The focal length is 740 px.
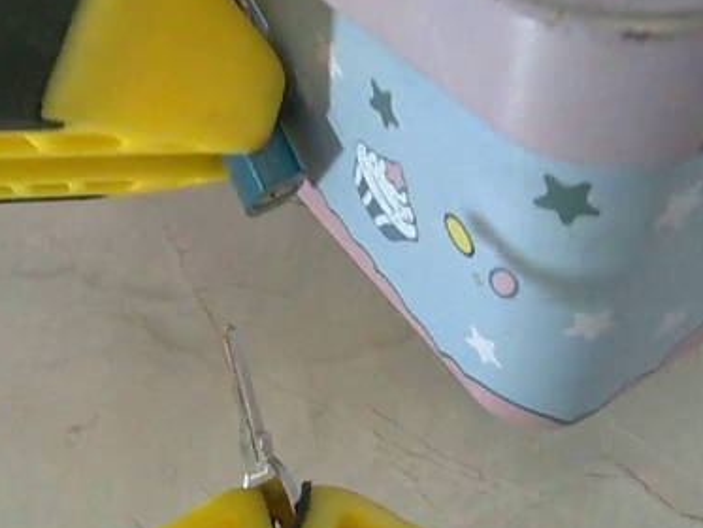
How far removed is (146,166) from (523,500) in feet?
0.357

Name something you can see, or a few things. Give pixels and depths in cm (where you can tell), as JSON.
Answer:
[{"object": "tin box", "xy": [585, 159], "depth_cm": 7.5}, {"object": "padlock", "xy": [268, 174], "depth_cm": 12.3}, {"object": "thin silver key", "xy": [245, 408]}]

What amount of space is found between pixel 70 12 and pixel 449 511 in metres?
0.133

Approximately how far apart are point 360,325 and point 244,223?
0.164ft

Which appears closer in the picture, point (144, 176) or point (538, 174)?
point (538, 174)

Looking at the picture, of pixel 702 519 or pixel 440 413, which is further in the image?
pixel 440 413

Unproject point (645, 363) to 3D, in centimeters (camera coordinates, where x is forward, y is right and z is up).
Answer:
(11.0, 4.2, -1.4)

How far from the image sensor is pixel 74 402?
21.2 cm

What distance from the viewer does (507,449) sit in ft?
0.568

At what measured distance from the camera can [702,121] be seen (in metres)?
0.071

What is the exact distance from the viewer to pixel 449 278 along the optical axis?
107 millimetres

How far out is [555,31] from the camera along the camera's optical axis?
67mm

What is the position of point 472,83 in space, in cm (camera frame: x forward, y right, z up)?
(7.8, 1.2, 1.9)

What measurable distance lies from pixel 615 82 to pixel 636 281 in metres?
0.029

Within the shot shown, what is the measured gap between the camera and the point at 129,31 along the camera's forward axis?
0.313 ft

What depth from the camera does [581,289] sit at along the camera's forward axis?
0.291 feet

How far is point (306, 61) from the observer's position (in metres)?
0.113
